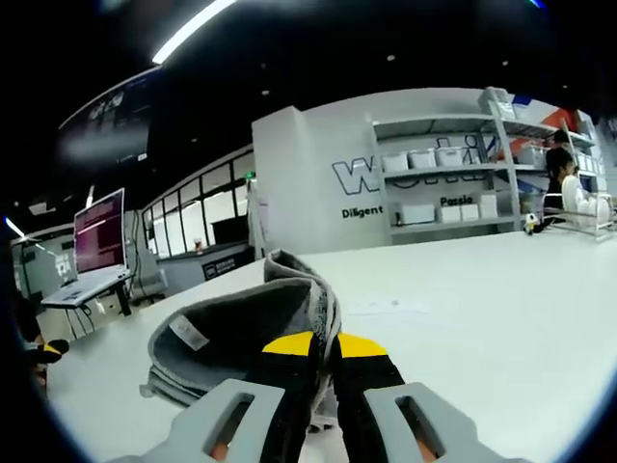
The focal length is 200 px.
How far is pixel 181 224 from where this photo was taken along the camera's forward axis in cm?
438.3

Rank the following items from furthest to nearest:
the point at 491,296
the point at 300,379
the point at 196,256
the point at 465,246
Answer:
the point at 196,256, the point at 465,246, the point at 491,296, the point at 300,379

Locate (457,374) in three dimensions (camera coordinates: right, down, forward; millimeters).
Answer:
(149, 146, 147)

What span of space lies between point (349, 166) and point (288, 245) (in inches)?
53.33

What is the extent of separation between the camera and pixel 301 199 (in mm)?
2676

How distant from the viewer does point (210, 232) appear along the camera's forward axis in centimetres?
411.9

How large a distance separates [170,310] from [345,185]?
245.9cm

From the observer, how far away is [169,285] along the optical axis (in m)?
2.188

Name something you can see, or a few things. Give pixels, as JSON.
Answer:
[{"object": "towel", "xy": [228, 339]}, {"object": "person", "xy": [559, 175]}, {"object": "small white label", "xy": [188, 333]}]

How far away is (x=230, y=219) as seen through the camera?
3.702 m

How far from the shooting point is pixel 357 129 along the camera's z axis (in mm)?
2434

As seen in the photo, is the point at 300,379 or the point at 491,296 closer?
the point at 300,379

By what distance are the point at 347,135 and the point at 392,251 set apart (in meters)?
2.216

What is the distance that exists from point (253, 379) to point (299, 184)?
2.719 meters

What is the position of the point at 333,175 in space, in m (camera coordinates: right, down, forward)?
(0.175, -0.871, 2.617)

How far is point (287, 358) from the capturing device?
0.078 m

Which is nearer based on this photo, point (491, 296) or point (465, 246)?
point (491, 296)

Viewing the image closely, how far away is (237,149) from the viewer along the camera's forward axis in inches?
137.60
